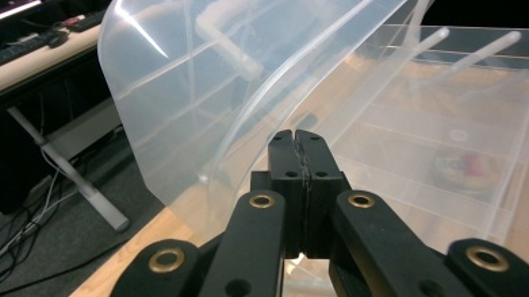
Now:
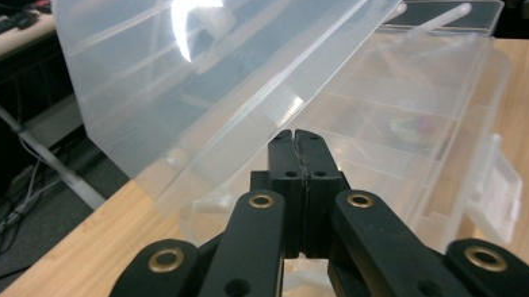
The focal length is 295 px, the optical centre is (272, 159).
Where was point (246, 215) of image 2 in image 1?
on the gripper
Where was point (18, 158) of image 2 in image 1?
[38, 168]
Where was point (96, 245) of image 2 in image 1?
hidden
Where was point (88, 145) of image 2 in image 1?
[105, 157]
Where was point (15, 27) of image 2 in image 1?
[46, 45]
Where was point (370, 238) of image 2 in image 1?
on the gripper
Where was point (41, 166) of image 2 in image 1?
[59, 177]
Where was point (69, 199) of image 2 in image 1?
[85, 211]
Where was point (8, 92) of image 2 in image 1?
[33, 105]
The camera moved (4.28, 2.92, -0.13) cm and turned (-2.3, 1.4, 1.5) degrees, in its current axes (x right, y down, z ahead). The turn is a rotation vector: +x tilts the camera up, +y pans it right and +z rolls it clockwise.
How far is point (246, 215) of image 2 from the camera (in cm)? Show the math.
Same point in image 1: it moves with the camera, so can't triangulate
Depth by eye ≈ 7.2 cm
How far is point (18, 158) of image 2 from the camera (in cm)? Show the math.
Same point in image 1: (38, 168)
Lens distortion: small
Corrected for the turn = (38, 168) rotated by (2.3, -1.4, -1.5) degrees = (26, 163)
Shift in x = 26 - 18 = 8 px, too small to triangulate
Depth by eye ≈ 160.2 cm
